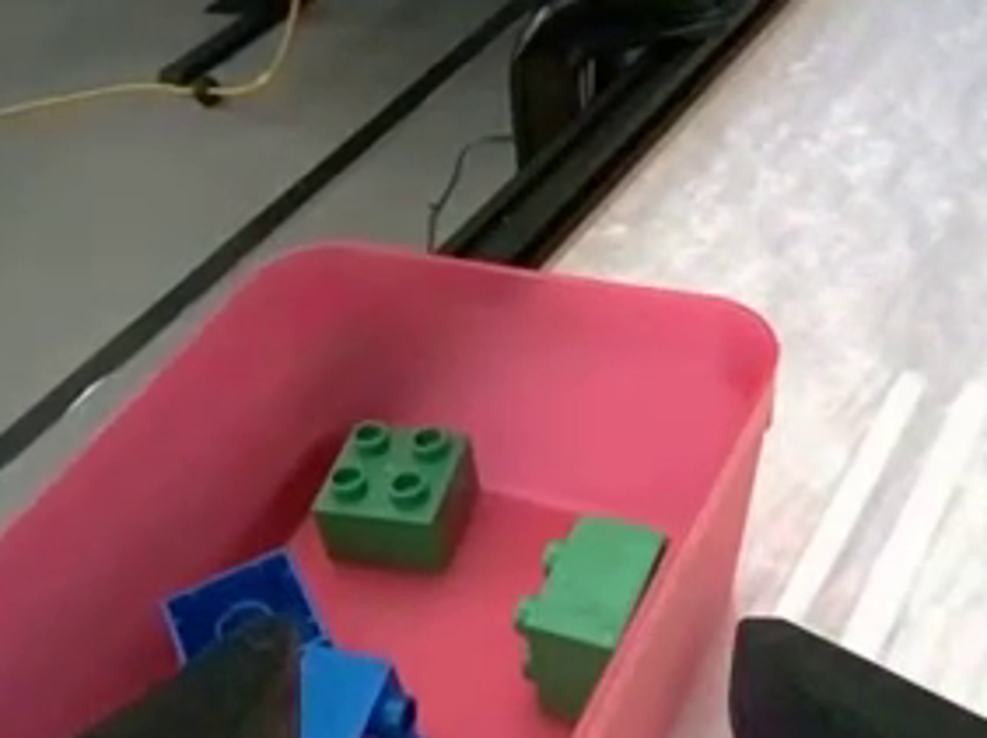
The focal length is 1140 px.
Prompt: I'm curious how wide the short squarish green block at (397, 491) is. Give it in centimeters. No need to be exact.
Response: 4 centimeters, roughly.

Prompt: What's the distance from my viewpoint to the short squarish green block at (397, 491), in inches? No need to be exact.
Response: 11 inches.

